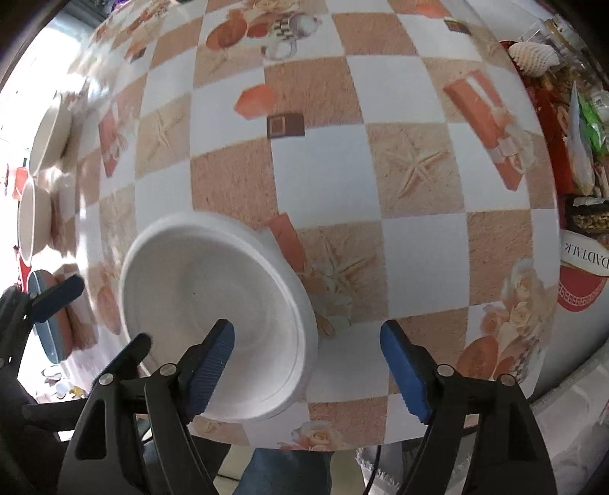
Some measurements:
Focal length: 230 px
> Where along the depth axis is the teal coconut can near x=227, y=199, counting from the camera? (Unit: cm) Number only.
not in view
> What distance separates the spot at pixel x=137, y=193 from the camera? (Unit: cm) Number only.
15.3
